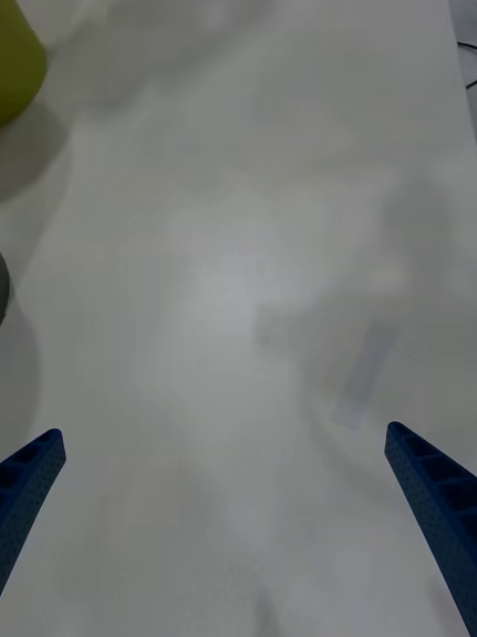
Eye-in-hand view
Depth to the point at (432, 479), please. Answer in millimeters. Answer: I'd say 118mm.
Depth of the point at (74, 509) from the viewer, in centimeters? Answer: Around 34cm.
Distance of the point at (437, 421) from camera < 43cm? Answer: yes
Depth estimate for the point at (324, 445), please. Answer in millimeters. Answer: Its depth is about 319mm.
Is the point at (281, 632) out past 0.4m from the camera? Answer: no
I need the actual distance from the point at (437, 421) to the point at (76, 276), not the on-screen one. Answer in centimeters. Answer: Best guess: 33cm.
